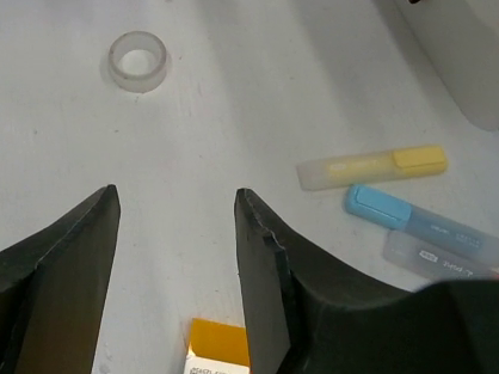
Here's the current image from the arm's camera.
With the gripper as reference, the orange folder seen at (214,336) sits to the right.
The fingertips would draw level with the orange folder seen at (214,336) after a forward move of 0.018m.
